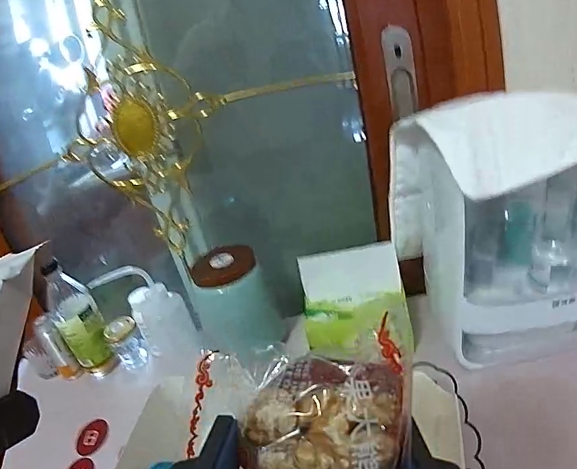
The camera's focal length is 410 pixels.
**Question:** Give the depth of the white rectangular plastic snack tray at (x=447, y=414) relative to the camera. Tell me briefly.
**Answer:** 32.9 cm.

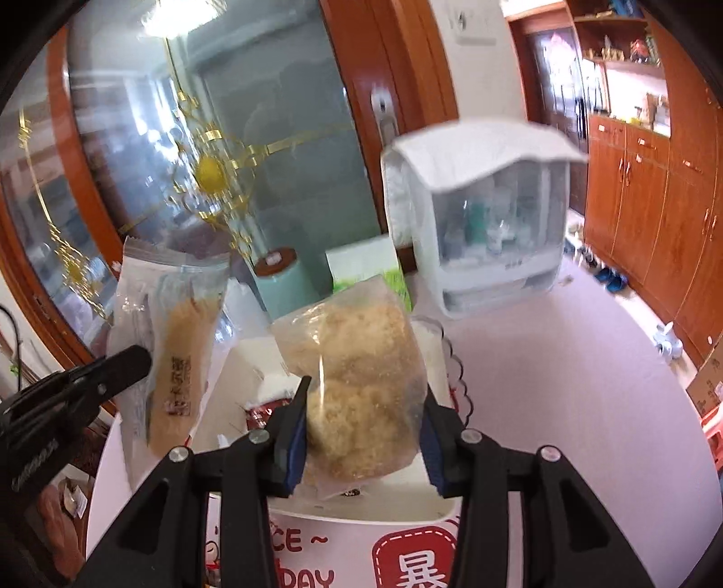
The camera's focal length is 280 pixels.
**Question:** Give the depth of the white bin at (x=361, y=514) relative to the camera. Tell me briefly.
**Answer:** 24.6 cm.

